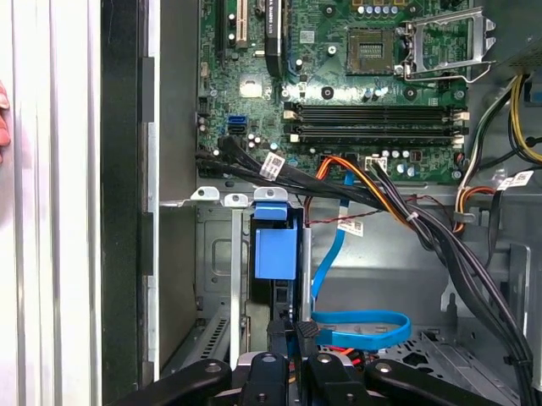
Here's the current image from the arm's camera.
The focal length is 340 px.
Kindly provide the distance between the surface at <265, 145> and the surface at <276, 49>. In millimetres, please. Tell me briefly.
Around 90mm.
does the surface at <276, 49> sit closer to the lens than the surface at <406, 40> does
Write 1 for yes and 0 for no.
1
What is the distance between the camera and the surface at <265, 145> (millimetres)? Tell me briefly.
It's roughly 313mm from the lens.
